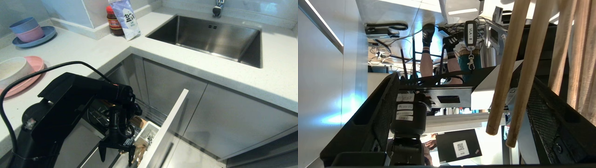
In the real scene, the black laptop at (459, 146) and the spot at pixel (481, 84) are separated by 84cm, point to point.
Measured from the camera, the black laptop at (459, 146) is 104cm away.
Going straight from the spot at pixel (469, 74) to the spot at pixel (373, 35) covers 129cm.
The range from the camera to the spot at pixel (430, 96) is 37cm.
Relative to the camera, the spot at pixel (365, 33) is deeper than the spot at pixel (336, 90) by 77cm.
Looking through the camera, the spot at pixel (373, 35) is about 133cm away.
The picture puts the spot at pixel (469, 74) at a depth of 32cm.
